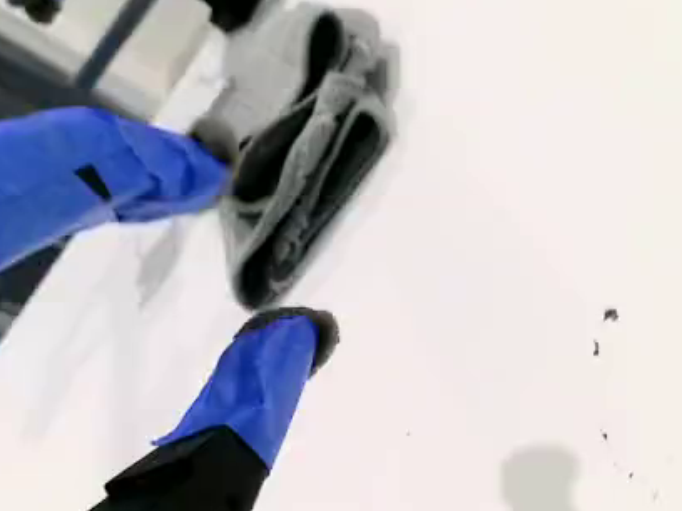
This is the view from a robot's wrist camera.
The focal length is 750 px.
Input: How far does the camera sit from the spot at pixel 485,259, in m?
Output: 0.213 m from the camera.
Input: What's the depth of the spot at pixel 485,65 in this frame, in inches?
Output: Around 10.1 in.
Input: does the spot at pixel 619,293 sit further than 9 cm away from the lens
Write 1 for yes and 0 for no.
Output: 1
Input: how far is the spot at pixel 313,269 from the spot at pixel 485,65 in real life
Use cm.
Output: Somewhere around 10.0 cm.
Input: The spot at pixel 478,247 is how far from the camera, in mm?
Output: It's about 218 mm away.
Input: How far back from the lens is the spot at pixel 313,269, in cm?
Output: About 29.4 cm.
